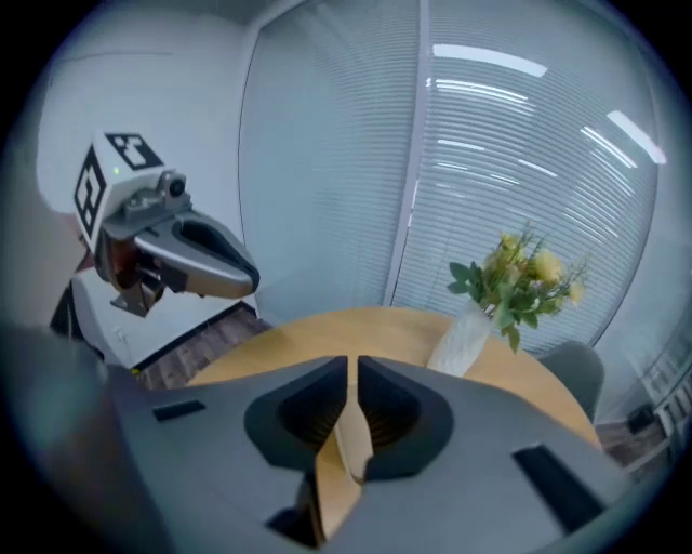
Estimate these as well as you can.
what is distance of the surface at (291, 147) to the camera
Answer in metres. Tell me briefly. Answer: In this image, the depth of the surface at (291, 147) is roughly 0.630m.
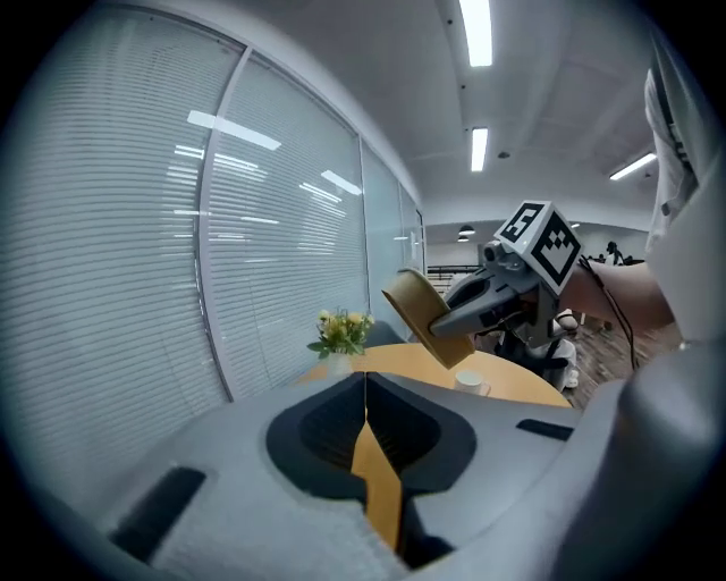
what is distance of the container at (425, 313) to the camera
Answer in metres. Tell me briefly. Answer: In this image, the depth of the container at (425, 313) is roughly 0.191m.
